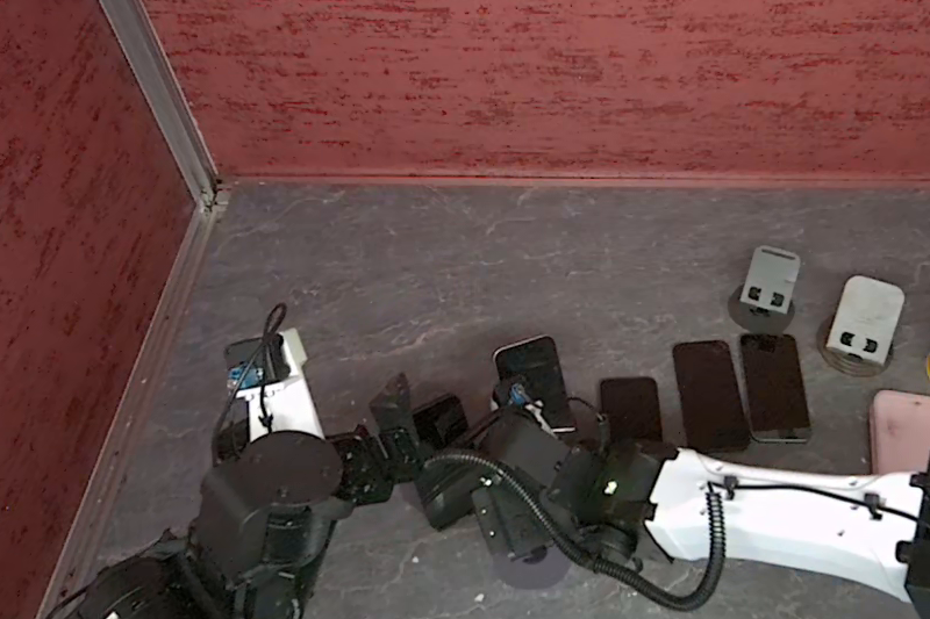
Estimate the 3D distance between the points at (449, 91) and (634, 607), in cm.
68.4
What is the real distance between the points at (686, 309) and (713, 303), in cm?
4.0
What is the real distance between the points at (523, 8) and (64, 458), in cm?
74.0
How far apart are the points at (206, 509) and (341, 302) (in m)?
0.65
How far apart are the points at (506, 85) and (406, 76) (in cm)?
13.3
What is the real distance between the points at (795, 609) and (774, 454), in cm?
17.3
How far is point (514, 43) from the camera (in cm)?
107.5
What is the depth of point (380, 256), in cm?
115.6
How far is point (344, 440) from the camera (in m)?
0.58
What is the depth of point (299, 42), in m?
1.08
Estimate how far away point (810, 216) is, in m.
1.20
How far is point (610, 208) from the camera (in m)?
1.21
